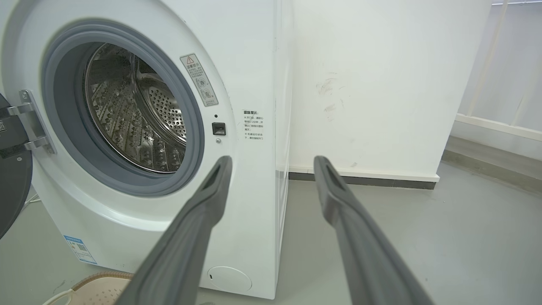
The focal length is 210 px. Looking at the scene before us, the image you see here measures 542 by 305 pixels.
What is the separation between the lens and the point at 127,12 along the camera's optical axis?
0.983 ft

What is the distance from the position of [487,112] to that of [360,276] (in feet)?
5.60

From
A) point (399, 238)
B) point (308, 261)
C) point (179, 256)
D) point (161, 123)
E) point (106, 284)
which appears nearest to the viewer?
point (179, 256)

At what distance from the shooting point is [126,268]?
58.0 cm

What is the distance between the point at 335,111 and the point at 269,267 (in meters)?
0.67

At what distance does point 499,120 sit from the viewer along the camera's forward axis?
115.7 centimetres

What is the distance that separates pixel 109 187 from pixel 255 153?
37.6cm

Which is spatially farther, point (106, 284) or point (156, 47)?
point (106, 284)

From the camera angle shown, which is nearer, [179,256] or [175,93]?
[179,256]

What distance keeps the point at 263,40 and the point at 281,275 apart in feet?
2.05

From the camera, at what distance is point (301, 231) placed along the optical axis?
0.77 metres

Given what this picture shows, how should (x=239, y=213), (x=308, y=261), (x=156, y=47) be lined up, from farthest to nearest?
(x=308, y=261) > (x=239, y=213) > (x=156, y=47)

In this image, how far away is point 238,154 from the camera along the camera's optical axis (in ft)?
1.16

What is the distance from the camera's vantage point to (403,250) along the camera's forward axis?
67.2 centimetres

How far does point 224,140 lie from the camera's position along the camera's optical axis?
1.199 ft

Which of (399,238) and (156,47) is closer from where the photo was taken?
(156,47)

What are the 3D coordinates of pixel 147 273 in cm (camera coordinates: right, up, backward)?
(-3.4, -3.4, -5.7)

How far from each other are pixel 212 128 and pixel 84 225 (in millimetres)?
476

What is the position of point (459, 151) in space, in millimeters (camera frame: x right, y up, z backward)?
(1140, -7, -1217)

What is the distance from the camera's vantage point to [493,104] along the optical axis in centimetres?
114.9

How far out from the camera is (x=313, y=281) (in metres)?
0.60

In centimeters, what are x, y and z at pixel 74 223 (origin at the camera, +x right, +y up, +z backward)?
(-51.0, -19.2, -52.5)

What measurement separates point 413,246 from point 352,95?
0.60 meters
